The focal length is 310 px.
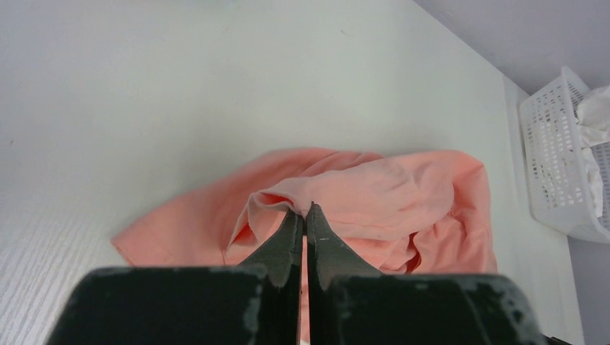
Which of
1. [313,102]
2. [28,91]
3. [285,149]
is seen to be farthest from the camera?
[313,102]

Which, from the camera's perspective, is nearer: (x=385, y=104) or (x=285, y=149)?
(x=285, y=149)

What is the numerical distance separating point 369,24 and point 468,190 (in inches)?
11.41

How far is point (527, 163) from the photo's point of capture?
650 mm

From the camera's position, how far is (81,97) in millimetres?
252

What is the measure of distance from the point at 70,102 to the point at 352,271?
277 millimetres

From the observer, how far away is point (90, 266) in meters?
0.229

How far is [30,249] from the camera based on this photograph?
0.214m

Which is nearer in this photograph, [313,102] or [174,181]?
[174,181]

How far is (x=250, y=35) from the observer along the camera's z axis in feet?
1.169

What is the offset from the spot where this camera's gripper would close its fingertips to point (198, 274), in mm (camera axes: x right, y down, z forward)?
(-10, -7, -116)

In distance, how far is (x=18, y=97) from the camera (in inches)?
9.07

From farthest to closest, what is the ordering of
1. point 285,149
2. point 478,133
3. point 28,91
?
point 478,133, point 285,149, point 28,91

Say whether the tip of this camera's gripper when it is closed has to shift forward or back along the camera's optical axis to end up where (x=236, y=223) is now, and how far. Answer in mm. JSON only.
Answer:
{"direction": "forward", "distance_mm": 129}

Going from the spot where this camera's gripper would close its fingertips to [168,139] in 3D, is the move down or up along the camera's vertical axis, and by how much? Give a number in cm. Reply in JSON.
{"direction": "up", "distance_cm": 5.0}

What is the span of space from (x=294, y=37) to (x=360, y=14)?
0.147 metres

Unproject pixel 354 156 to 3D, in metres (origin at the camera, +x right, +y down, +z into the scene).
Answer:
(0.053, -0.021, 0.371)

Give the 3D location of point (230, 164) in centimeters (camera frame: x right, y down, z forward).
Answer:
(-7.8, -0.9, 30.6)

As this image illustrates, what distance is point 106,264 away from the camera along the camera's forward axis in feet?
0.770

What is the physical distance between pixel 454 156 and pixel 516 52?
0.417 meters

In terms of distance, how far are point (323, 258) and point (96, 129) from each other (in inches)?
9.90

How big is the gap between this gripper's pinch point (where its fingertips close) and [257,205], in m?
0.058

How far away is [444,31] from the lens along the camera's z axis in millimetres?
603

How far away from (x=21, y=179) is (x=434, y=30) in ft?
2.074

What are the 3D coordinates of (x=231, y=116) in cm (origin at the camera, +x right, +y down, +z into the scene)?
(-8.1, -5.9, 31.9)

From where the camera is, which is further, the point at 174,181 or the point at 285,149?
the point at 285,149

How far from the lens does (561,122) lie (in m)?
0.602
